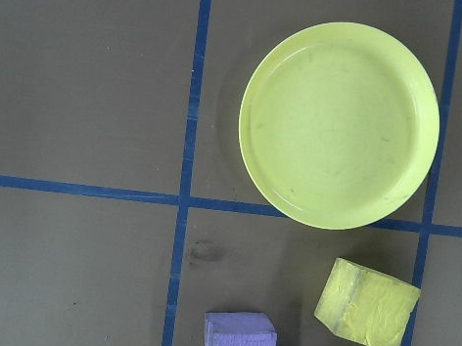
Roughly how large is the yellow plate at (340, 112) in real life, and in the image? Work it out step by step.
True size ≈ 18.4 cm
Edges: (339, 22), (339, 228)
Size in the image = 228 - 22 = 206 px
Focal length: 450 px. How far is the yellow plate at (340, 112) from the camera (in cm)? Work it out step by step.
Depth = focal length · true size / size in the image = 450 · 18.4 / 206 = 40.2 cm
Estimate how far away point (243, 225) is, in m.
0.432
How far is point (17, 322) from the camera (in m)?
0.432
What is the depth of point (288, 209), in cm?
41.6
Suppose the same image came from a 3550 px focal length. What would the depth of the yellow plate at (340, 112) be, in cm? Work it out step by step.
Depth = focal length · true size / size in the image = 3550 · 18.4 / 206 = 317.1 cm
